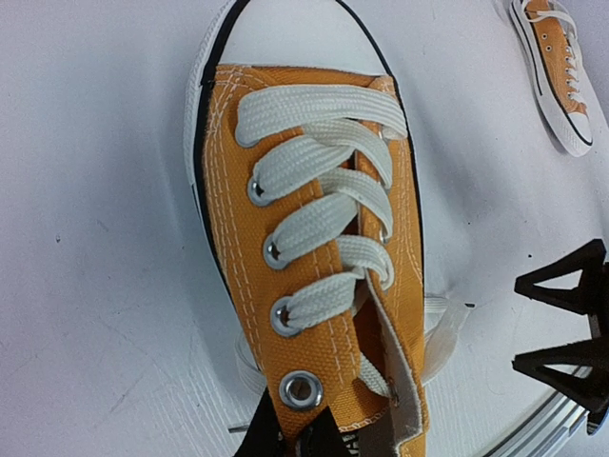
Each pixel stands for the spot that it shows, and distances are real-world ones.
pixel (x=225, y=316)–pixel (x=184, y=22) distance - 0.24m
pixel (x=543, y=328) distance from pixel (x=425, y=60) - 0.31m
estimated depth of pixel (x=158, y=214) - 0.20m
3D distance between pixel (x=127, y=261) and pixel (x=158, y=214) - 0.04m
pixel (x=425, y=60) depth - 0.27m
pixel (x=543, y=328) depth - 0.27m
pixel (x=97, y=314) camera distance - 0.19m
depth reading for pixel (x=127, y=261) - 0.20m
